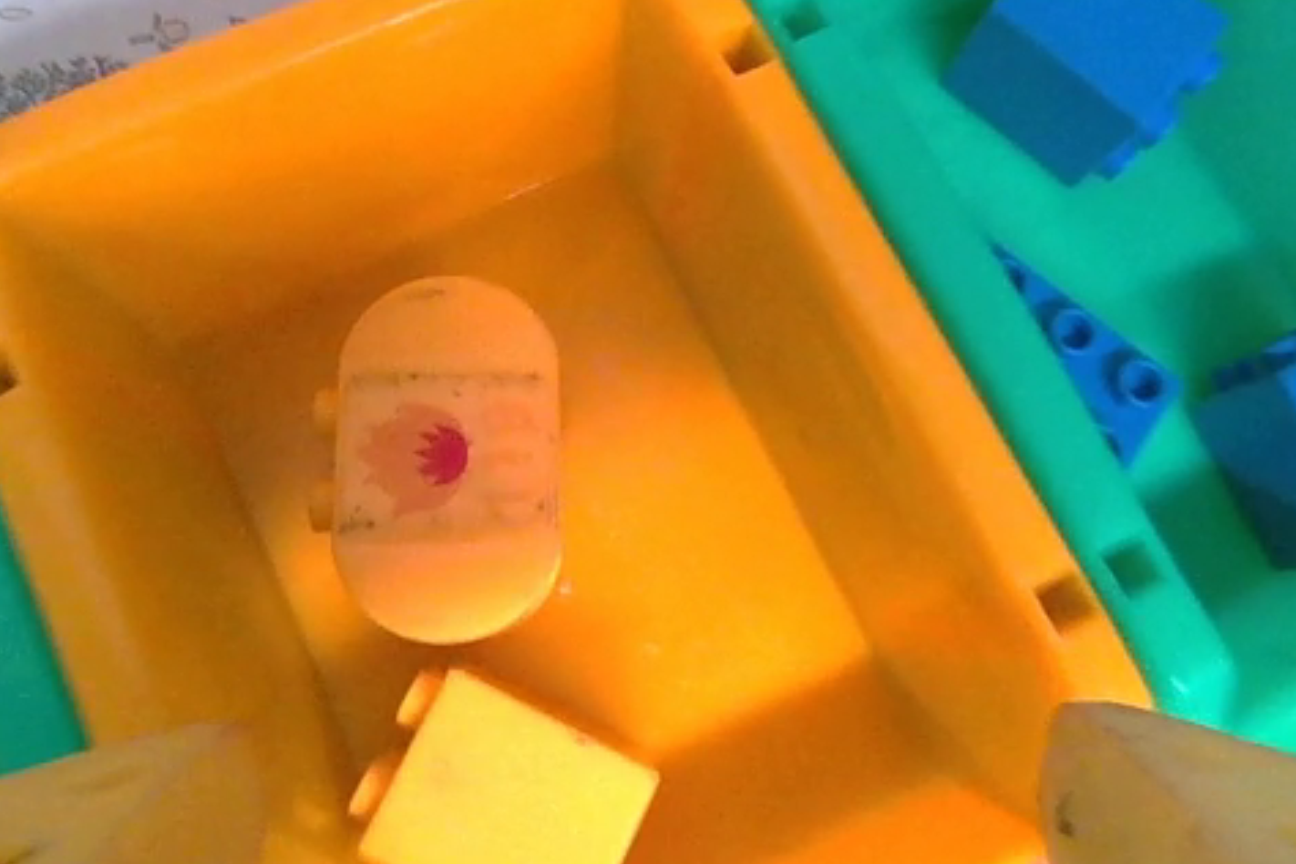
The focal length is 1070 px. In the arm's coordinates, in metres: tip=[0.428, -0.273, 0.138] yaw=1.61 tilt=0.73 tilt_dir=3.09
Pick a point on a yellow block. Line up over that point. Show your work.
Yellow block: at (504, 813)
Going straight down, the gripper lands at: (605, 722)
Gap right in the picture ≈ -0.017 m
Gap up in the picture ≈ -0.013 m
Picture right, in the arm's axes = (cos(yaw), sin(yaw)) = (cos(1.61), sin(1.61)) = (-0.039, 0.999)
Picture up, in the arm's axes = (-sin(yaw), cos(yaw)) = (-0.999, -0.039)
Move = gap right * picture right + gap up * picture up = -0.017 * (-0.039, 0.999) + (-0.013) * (-0.999, -0.039) = (0.014, -0.016) m
New position = tip + move = (0.428, -0.273) + (0.014, -0.016) = (0.442, -0.289) m
Distance to move = sqrt(0.014^2 + (-0.016)^2) = 0.021 m
Already lined up (within 0.02 m)? 0.021 >= 0.02, so no
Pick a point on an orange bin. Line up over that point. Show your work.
Orange bin: at (157, 211)
Going straight down, the gripper lands at: (605, 722)
Gap right in the picture ≈ -0.071 m
Gap up in the picture ≈ 0.079 m
Picture right, in the arm's axes = (cos(yaw), sin(yaw)) = (cos(1.61), sin(1.61)) = (-0.039, 0.999)
Picture up, in the arm's axes = (-sin(yaw), cos(yaw)) = (-0.999, -0.039)
Move = gap right * picture right + gap up * picture up = -0.071 * (-0.039, 0.999) + 0.079 * (-0.999, -0.039) = (-0.076, -0.074) m
New position = tip + move = (0.428, -0.273) + (-0.076, -0.074) = (0.352, -0.347) m
Distance to move = sqrt((-0.076)^2 + (-0.074)^2) = 0.106 m
Already lined up (within 0.02 m)? 0.106 >= 0.02, so no
